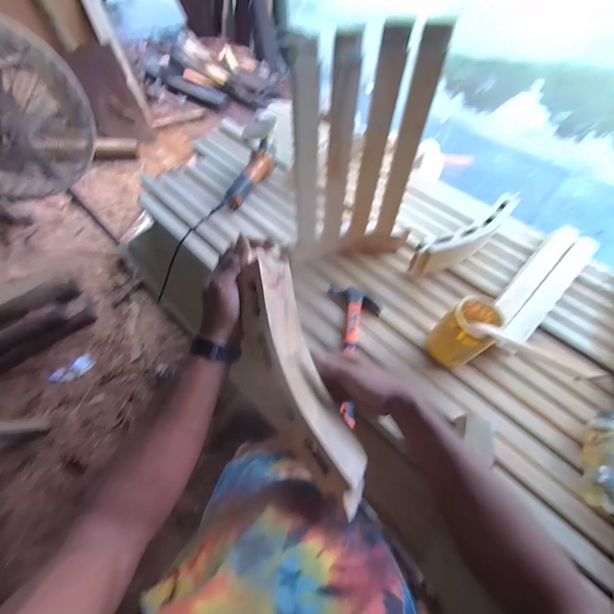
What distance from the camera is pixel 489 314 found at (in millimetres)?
543

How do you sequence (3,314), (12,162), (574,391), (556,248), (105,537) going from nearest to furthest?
(105,537) < (574,391) < (556,248) < (12,162) < (3,314)

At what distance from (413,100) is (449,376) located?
0.53 meters

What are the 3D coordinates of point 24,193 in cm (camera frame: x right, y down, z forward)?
(-119.6, -47.8, 120.1)

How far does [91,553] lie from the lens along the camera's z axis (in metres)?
0.27

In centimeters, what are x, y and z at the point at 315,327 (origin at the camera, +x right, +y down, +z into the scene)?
(1.9, 4.5, 61.7)

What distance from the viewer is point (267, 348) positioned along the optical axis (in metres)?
0.35

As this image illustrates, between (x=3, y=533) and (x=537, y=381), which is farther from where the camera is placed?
(x=3, y=533)

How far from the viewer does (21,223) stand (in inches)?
78.91

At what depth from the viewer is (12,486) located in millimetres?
1189

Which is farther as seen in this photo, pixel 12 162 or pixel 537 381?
pixel 12 162

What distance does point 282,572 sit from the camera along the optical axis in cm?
26.8

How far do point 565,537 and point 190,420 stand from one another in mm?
617

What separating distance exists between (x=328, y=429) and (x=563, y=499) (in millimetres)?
480

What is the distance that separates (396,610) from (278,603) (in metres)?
0.10

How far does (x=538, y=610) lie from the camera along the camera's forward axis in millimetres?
272

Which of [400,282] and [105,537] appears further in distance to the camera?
[400,282]

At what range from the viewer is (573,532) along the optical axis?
46.0 centimetres

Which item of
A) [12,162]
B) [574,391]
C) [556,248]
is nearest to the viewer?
[574,391]

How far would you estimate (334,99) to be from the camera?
1.485 feet

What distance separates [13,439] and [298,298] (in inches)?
64.74

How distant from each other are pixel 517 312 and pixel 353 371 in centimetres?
46.9

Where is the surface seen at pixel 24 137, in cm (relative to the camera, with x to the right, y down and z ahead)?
(-103.4, -62.1, 103.8)
